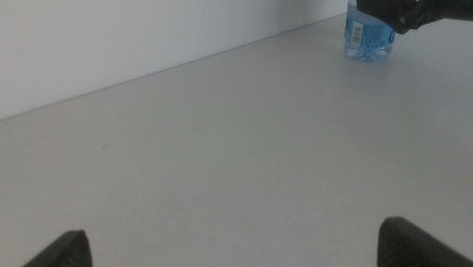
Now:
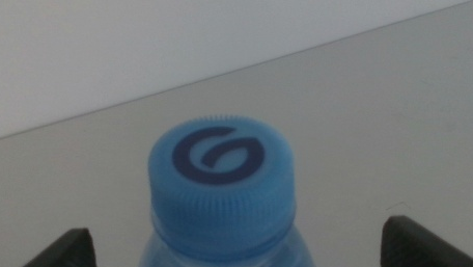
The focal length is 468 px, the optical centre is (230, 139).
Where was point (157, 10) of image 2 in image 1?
[202, 11]
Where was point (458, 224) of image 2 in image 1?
[370, 131]
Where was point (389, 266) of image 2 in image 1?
on the gripper
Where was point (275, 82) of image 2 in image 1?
[281, 50]
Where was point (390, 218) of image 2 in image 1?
on the gripper
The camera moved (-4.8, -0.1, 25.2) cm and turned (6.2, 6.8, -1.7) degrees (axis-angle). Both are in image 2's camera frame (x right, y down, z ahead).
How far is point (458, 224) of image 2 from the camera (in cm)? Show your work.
Same point in image 1: (370, 131)
Lens distortion: small
Corrected for the turn = (370, 131) rotated by (-6.2, -6.8, 1.7) degrees = (311, 185)
Shift in x = 311 - 458 = -147 px
Pixels from centre = 311 - 230 = 81 px
Depth = (focal length * move right - pixels from centre * move ahead) / shift = (468 * (-4.8) - 81 * 25.2) / (-147) = (-2246.4 - 2041.2) / (-147) = -4287.6 / (-147) = 29.2 cm
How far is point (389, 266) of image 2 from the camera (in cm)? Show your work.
Same point in image 1: it moves with the camera, so can't triangulate
Depth ≈ 11.0 cm
